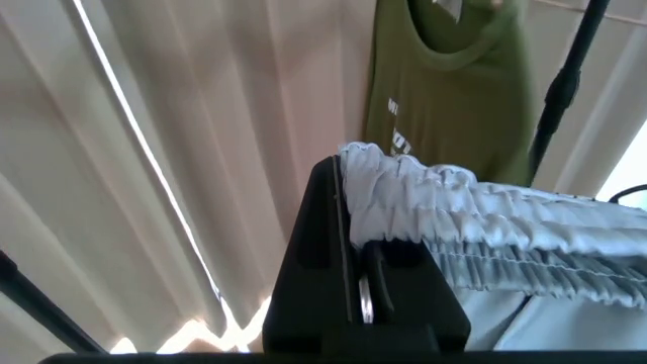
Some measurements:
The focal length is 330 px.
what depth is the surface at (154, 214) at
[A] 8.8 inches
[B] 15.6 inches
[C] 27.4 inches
[C] 27.4 inches
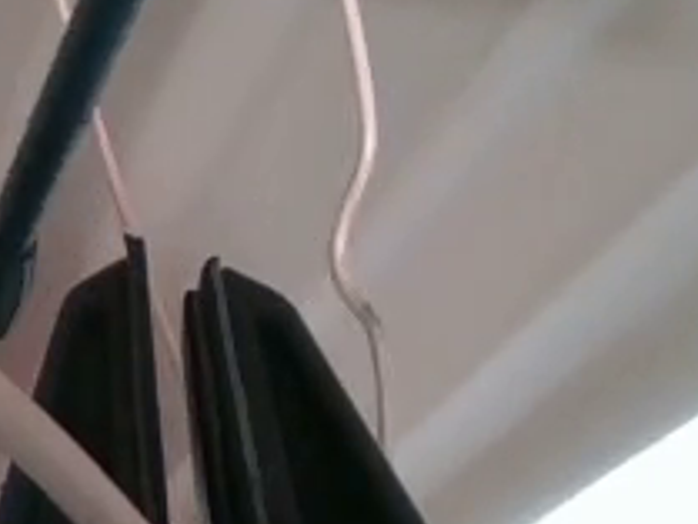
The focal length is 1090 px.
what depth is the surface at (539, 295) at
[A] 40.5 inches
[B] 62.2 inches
[A] 40.5 inches
